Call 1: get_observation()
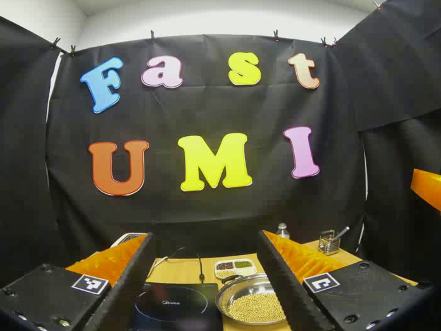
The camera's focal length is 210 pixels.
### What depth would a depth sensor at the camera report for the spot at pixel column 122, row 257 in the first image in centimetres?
about 10.7 cm

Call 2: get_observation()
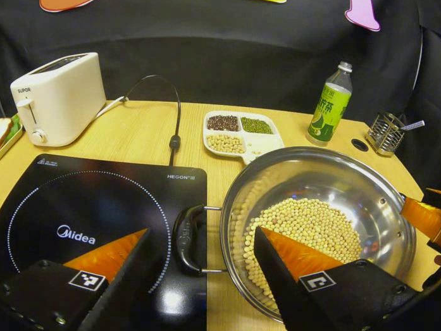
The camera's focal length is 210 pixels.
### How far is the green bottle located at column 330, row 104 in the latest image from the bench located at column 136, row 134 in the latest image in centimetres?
about 37.1 cm

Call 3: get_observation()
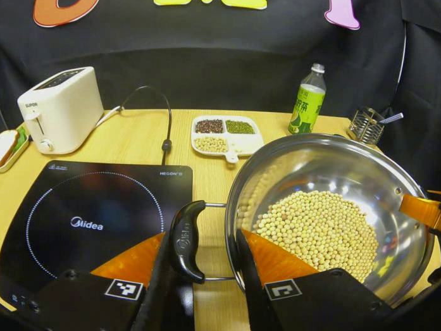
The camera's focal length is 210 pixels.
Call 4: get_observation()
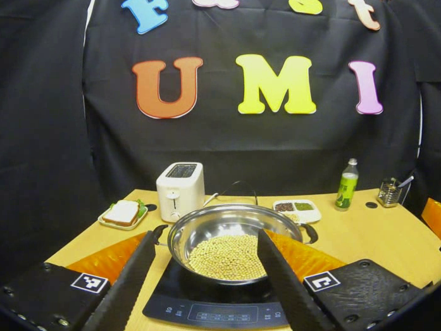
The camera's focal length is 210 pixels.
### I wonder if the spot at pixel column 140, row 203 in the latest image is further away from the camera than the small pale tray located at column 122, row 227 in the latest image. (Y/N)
Y

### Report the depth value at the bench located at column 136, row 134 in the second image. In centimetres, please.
about 34.9 cm

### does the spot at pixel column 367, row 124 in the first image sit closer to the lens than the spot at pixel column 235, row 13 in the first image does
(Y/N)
Y

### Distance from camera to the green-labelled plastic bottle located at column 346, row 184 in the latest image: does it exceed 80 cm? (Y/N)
N

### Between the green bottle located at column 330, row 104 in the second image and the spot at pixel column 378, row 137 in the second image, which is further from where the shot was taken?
the spot at pixel column 378, row 137 in the second image

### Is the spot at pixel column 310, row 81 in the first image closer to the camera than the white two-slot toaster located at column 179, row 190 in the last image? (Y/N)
N

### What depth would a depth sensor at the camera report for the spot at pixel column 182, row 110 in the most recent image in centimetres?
about 79.3 cm

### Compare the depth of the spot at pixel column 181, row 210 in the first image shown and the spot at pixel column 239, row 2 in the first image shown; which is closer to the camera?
the spot at pixel column 181, row 210 in the first image shown

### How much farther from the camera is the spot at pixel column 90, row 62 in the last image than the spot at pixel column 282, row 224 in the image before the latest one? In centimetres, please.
49.0 cm

